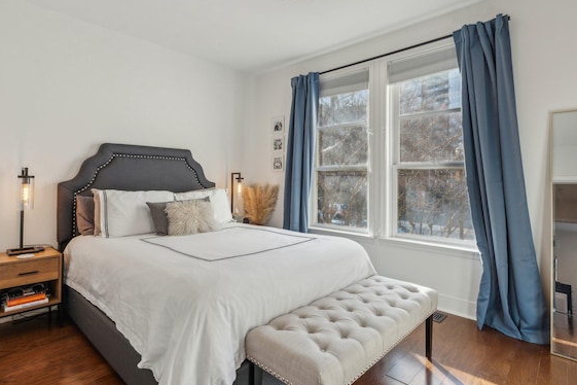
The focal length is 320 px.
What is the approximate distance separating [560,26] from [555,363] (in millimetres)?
2324

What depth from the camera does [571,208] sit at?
2301 millimetres

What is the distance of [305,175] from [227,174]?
114 cm

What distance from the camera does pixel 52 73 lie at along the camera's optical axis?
2.74 m

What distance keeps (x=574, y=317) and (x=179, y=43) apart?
4.16 meters

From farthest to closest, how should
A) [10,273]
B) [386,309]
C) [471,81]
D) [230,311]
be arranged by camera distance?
[471,81], [10,273], [386,309], [230,311]

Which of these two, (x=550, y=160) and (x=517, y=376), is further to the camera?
(x=550, y=160)

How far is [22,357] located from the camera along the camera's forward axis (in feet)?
6.52

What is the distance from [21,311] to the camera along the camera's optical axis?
2.18m

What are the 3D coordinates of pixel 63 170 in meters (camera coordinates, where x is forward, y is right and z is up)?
(2.81, -2.05, 0.20)

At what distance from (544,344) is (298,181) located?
2.51 meters

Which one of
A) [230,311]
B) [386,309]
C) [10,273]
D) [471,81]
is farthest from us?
[471,81]

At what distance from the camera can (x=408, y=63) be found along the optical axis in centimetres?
312

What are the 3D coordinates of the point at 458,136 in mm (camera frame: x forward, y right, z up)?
(2930, 1510, 501)

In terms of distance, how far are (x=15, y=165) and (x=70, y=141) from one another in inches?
18.4

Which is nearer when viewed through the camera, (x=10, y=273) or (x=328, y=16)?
(x=10, y=273)

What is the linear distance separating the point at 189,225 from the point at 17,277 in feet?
4.07

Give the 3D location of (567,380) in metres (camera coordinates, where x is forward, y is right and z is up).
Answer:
(1.95, 1.62, -1.09)

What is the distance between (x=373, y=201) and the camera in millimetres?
3373

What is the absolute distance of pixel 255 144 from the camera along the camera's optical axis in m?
4.46

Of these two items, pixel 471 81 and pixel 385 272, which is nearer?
pixel 471 81

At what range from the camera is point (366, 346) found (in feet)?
4.66

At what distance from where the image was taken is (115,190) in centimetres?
282
